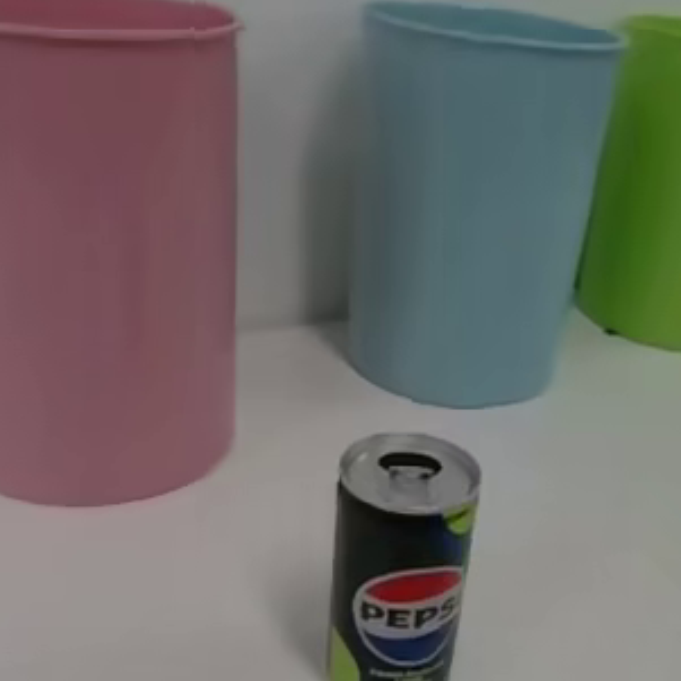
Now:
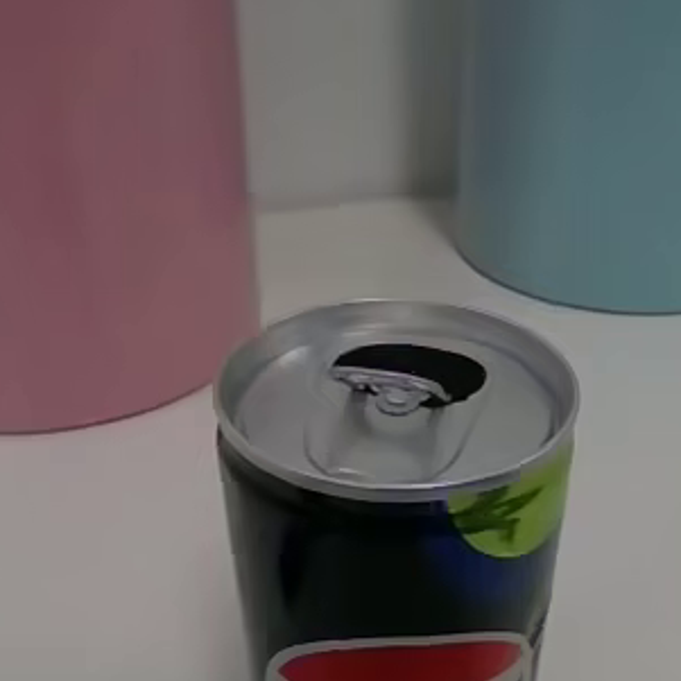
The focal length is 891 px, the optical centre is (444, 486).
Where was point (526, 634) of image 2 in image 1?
[462, 570]
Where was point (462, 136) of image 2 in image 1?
[355, 291]
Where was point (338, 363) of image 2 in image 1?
[380, 460]
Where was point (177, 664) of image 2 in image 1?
[257, 623]
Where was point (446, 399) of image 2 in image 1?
[429, 474]
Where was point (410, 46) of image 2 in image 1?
[309, 223]
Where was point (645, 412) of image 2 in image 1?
[489, 470]
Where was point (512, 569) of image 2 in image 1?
[460, 539]
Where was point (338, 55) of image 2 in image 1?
[260, 231]
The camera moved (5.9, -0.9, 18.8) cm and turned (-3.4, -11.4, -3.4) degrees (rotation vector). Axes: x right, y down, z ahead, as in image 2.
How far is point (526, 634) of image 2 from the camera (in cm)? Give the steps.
Match in image 1: (462, 570)
Lens distortion: small
With the camera's turn undone = (462, 570) rotated by (3.4, 11.4, 3.4) degrees = (638, 524)
Disparity in x = 638 - 526 = 112 px
Pixels from centre = 638 - 444 = 194 px
Depth = (focal length * move right - pixels from centre * move ahead) / disparity = (891 * 5.9 - 194 * 18.8) / 112 = (5256.9 - 3647.2) / 112 = 1609.7 / 112 = 14.4 cm
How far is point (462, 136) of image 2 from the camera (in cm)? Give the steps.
Match in image 1: (355, 291)
Lens distortion: small
With the camera's turn undone = (355, 291) rotated by (3.4, 11.4, 3.4) degrees = (546, 235)
Disparity in y = 235 - 136 = 99 px
Pixels from centre = 235 - 486 = -251 px
Depth = (focal length * move down - pixels from centre * move ahead) / disparity = (891 * (-0.9) - (-251) * 18.8) / 99 = (-801.9 - (-4718.8)) / 99 = 3916.9 / 99 = 39.6 cm
